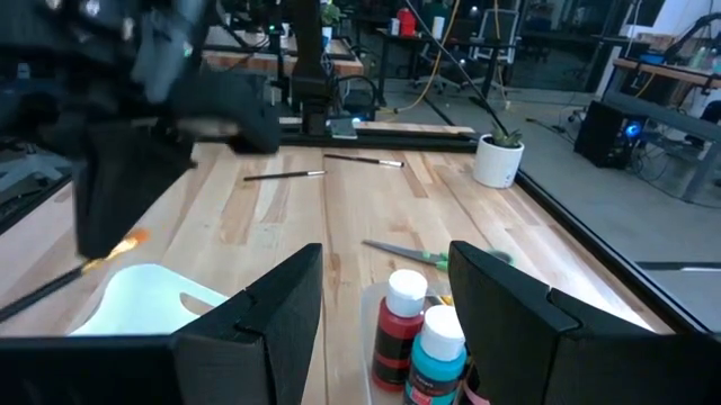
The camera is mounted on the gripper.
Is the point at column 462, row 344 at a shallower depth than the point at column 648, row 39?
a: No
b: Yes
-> b
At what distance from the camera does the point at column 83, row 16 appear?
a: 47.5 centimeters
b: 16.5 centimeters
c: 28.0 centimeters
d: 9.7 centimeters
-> b
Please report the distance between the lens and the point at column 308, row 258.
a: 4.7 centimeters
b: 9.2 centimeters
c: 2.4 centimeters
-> b
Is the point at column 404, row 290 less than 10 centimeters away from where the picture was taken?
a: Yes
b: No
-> b
